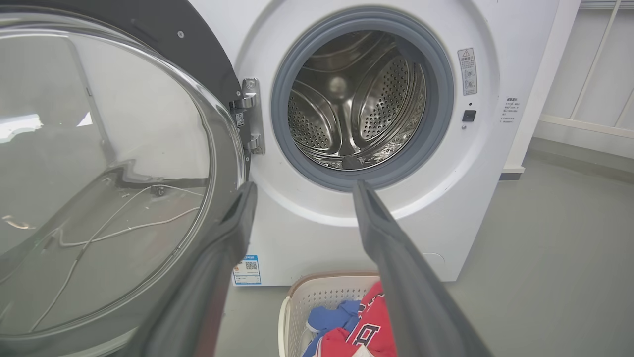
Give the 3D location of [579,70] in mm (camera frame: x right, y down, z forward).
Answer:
(1473, -567, 1248)

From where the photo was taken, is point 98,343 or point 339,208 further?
point 339,208

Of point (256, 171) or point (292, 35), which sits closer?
point (292, 35)

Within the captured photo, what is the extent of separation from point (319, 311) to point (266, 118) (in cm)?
43.2

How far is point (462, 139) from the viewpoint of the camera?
1.580ft

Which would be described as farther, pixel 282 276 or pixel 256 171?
pixel 282 276

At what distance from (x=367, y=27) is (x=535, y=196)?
119.0 cm

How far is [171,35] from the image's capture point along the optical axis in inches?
10.58

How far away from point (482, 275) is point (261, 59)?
82.8 centimetres

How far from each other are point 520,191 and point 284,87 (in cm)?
124.2

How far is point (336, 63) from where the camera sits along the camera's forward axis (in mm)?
759

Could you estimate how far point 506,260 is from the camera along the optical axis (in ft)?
2.467

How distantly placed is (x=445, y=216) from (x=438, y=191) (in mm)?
69

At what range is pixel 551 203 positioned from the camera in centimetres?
101.2

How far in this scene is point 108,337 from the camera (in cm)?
21.9

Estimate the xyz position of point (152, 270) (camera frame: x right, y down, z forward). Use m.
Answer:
(-0.211, 0.128, 0.309)

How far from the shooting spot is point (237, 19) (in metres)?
0.370

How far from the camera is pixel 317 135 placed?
863 mm

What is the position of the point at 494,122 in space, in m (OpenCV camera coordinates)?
(0.338, -0.094, 0.446)

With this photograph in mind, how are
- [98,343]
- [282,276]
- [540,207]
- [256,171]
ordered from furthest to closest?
[540,207], [282,276], [256,171], [98,343]

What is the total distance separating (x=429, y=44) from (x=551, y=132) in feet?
5.359

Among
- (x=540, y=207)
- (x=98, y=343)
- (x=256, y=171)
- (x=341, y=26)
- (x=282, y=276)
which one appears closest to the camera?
(x=98, y=343)

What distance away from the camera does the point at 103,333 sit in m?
0.224
